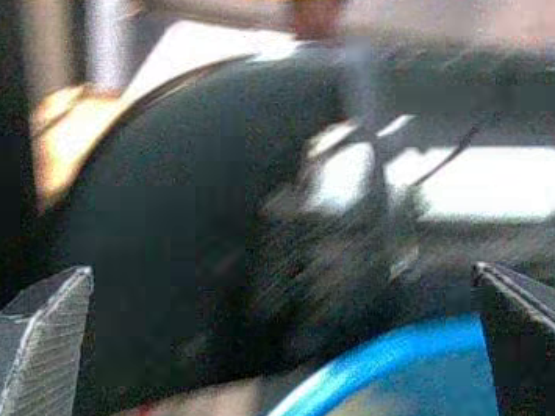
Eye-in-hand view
- shallower of the spot at pixel column 305, row 293 and the spot at pixel column 143, row 229: the spot at pixel column 305, row 293
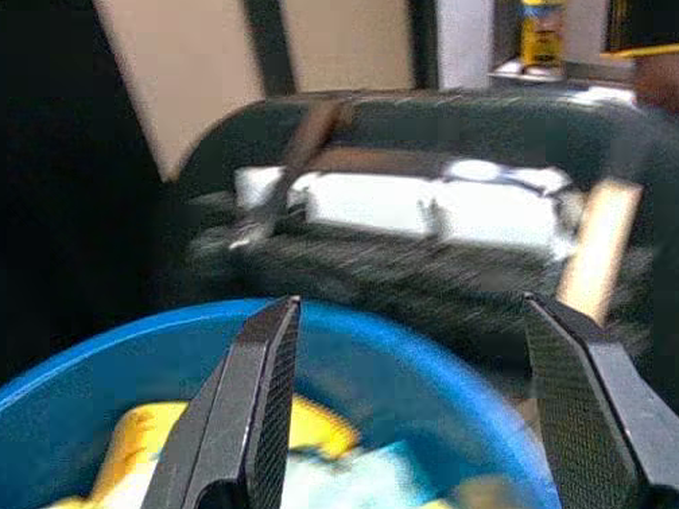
- shallower of the spot at pixel column 291, row 117 and the spot at pixel column 640, row 496: the spot at pixel column 640, row 496
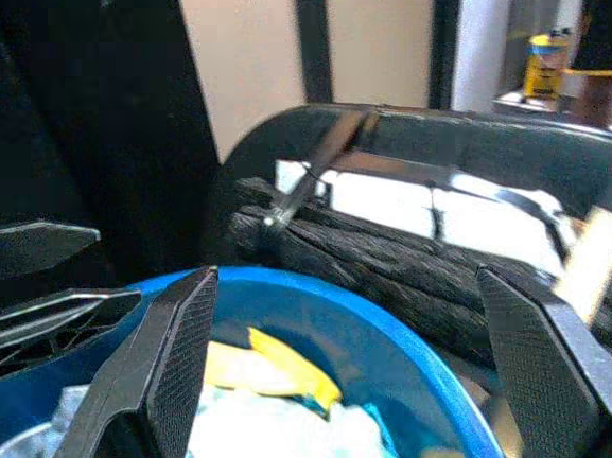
- shallower of the spot at pixel column 539, row 443 and the spot at pixel column 146, row 283: the spot at pixel column 539, row 443
